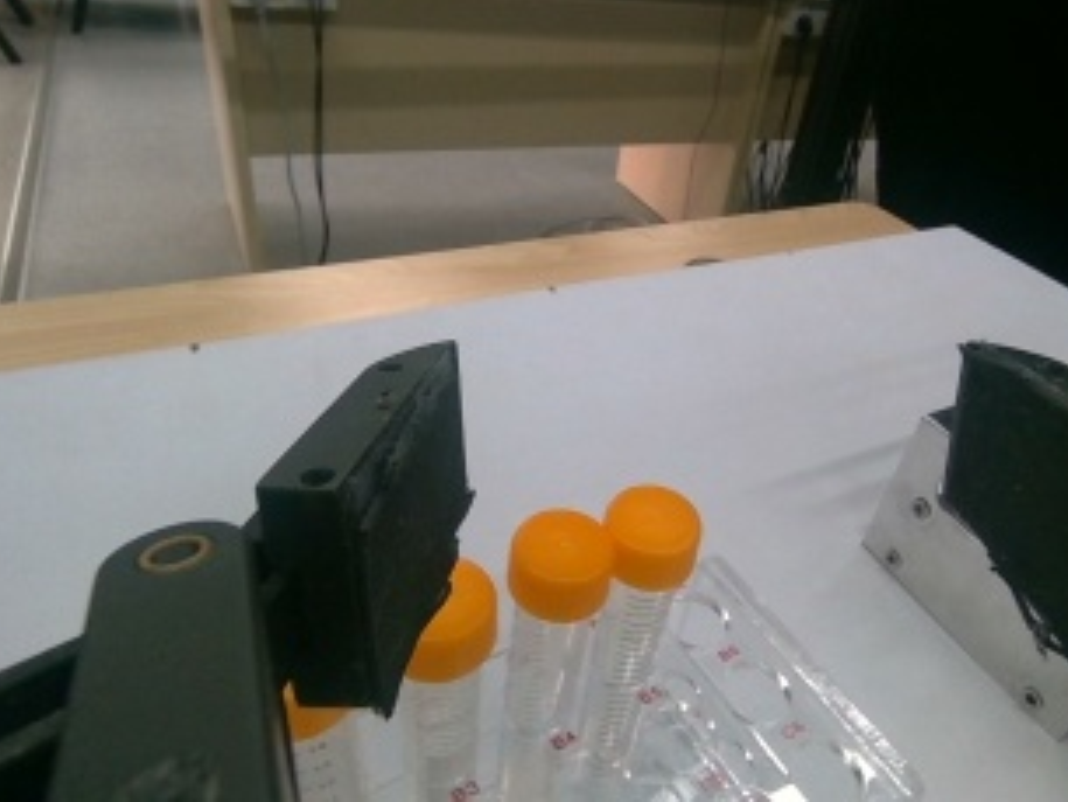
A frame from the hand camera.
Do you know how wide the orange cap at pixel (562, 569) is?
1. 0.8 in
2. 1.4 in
1. 0.8 in
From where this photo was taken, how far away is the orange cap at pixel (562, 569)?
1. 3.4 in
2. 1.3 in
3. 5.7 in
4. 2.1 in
3. 5.7 in
